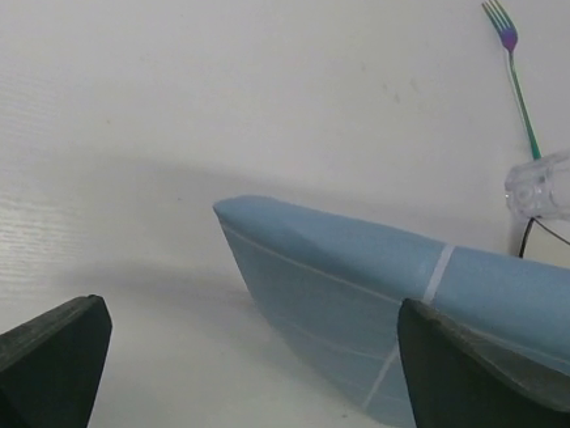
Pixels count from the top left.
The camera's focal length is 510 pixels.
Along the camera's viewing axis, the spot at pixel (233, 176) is 39 centimetres out.
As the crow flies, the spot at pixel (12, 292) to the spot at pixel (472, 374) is 28 centimetres.
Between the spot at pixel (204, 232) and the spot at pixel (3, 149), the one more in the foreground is the spot at pixel (3, 149).
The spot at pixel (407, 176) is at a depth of 49 centimetres.
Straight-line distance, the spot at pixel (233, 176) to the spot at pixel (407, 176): 19 centimetres.
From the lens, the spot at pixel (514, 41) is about 61 centimetres away.
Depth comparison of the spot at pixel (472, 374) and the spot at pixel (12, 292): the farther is the spot at pixel (12, 292).
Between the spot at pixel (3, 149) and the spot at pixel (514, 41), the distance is 56 centimetres.
